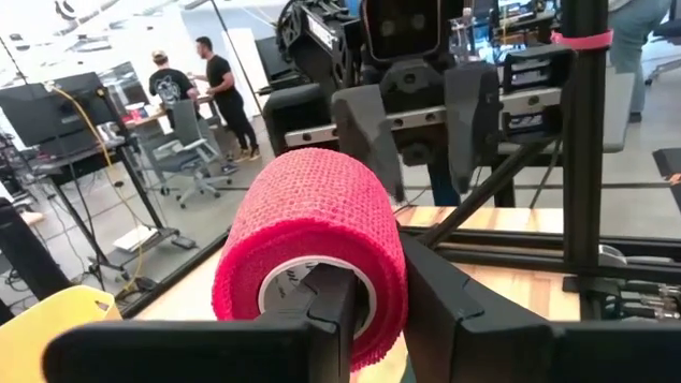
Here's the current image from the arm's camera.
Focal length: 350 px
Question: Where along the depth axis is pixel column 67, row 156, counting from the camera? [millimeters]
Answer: 2298 mm.

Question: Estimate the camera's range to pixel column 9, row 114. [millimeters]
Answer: 2080 mm.

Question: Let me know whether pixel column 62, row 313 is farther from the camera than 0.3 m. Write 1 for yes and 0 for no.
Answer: 1

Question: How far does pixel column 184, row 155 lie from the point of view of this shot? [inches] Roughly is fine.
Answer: 151 in.

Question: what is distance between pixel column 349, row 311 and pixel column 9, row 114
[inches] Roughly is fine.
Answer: 113 in.

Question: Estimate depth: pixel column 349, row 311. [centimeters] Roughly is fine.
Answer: 7 cm.

